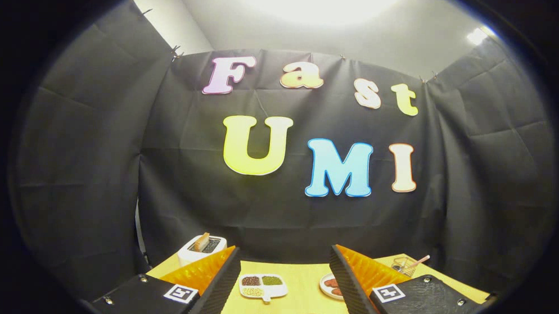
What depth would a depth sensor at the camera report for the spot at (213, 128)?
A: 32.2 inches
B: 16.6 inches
A
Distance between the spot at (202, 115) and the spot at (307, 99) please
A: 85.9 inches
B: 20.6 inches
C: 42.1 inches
B
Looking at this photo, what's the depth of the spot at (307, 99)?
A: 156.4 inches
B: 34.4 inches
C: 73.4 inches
B
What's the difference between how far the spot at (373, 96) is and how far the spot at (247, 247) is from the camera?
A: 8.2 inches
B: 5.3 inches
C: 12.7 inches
A
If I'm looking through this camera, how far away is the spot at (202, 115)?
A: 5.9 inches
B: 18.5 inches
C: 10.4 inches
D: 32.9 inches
D
